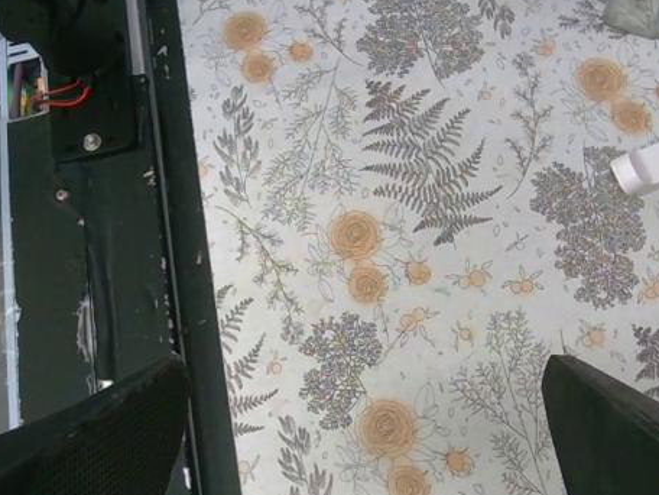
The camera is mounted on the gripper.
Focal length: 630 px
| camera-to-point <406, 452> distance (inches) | 17 |
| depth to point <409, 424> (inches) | 17 |
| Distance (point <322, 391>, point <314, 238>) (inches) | 5 |
